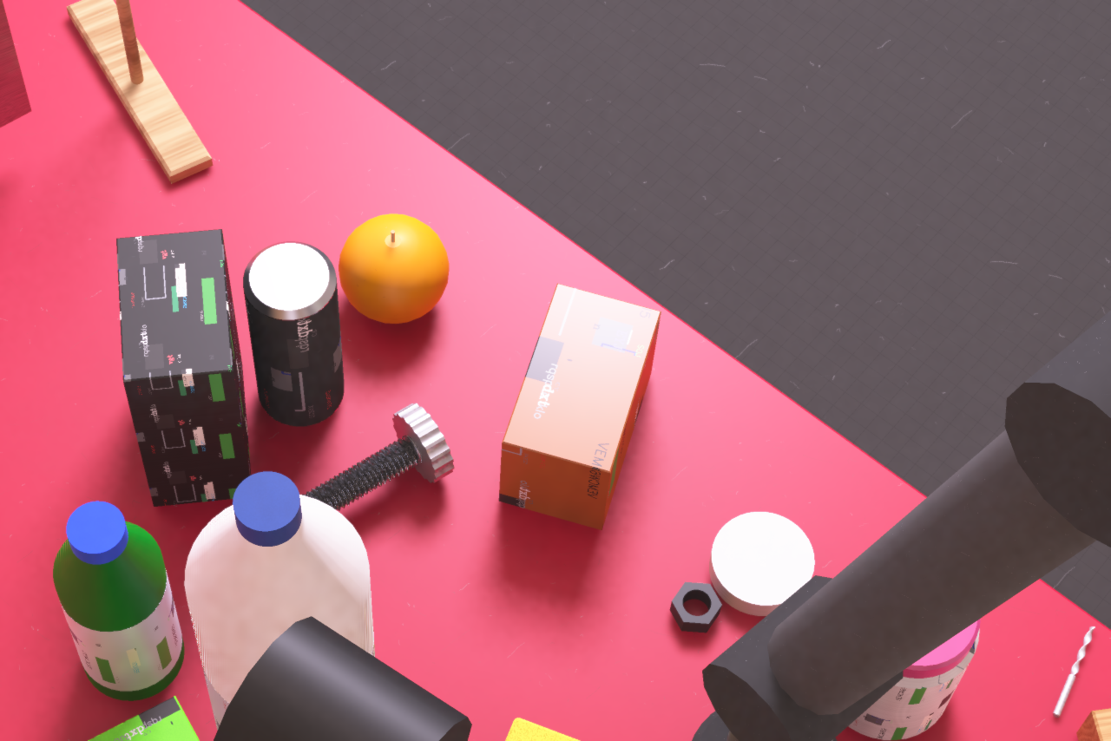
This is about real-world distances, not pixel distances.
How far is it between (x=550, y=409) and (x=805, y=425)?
0.597 feet

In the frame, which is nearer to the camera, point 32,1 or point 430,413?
point 430,413

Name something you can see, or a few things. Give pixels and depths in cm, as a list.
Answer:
- nut (700, 594): 132.0 cm
- bottle (272, 580): 102.1 cm

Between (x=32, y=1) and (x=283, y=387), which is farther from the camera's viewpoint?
(x=32, y=1)

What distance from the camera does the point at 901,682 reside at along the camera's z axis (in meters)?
1.213

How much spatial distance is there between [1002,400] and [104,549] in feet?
3.836

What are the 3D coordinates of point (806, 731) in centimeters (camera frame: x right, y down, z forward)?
(12.2, 17.5, 108.3)

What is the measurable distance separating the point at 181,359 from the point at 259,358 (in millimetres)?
101

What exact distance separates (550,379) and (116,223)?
32.5 cm

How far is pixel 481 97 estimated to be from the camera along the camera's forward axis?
89.04 inches

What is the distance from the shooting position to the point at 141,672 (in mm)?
1247

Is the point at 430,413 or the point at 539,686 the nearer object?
the point at 539,686

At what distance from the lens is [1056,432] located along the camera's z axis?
732mm

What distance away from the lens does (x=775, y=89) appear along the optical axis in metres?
2.284

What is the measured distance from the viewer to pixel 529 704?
4.228 feet

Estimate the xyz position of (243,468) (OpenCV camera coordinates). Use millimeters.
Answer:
(-183, 57, 1313)

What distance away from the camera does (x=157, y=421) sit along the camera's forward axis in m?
1.251

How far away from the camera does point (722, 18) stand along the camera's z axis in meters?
2.327
